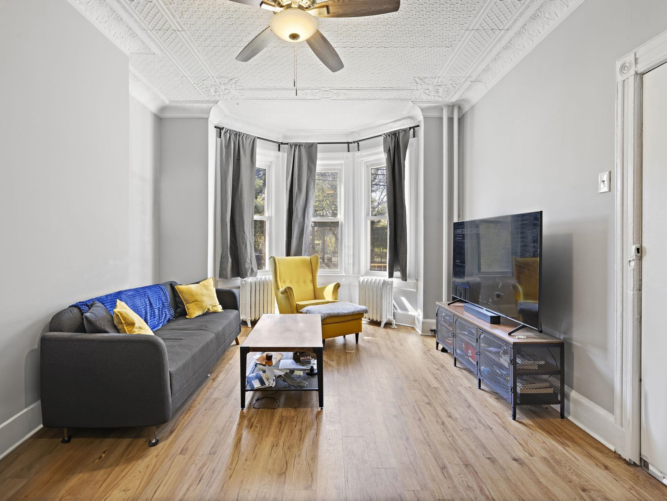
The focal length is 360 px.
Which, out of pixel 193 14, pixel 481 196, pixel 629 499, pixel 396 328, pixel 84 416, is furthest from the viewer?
pixel 396 328

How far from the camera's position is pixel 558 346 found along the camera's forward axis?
7.82 feet

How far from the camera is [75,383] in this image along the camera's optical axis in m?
2.00

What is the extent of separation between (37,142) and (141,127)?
6.24ft

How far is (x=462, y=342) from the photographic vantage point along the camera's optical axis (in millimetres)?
3224

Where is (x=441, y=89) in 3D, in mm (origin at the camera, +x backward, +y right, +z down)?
(-3926, 1155, -1715)

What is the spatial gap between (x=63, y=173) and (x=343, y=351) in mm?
2905

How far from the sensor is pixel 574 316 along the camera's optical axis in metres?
2.44

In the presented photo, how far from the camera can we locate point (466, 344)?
314 centimetres

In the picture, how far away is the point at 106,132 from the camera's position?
2823 millimetres

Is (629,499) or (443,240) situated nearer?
(629,499)

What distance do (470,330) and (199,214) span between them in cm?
325

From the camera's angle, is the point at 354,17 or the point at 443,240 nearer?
the point at 354,17

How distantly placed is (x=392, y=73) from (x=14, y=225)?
10.7ft

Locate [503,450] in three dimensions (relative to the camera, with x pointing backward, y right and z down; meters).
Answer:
(-2.05, 0.94, 1.11)

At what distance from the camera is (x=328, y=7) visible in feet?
7.11

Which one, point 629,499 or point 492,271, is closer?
point 629,499

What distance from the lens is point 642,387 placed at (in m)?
1.94

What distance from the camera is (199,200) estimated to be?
4371 millimetres

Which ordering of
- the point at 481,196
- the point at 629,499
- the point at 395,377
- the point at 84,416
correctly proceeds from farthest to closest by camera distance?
the point at 481,196 > the point at 395,377 > the point at 84,416 > the point at 629,499

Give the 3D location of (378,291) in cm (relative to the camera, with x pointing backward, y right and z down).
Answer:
(-491, 60, 56)

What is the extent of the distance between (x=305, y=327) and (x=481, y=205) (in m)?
2.22

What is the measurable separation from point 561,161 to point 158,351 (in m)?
2.85
